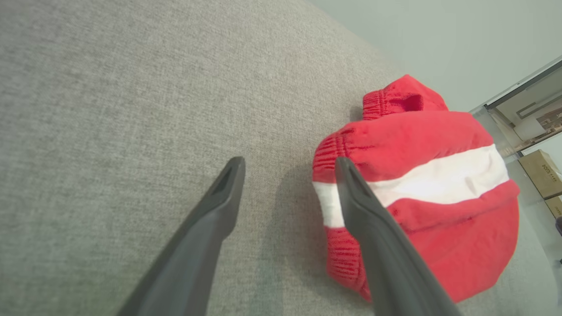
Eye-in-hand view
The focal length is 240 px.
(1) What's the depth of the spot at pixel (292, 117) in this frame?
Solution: 162mm.
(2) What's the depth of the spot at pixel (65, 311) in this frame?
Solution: 70mm.
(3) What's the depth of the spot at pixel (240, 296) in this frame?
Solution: 100mm.
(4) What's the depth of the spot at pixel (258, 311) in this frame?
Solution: 102mm.
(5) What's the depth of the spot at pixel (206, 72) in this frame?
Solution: 137mm.
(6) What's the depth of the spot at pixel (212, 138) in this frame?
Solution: 121mm.
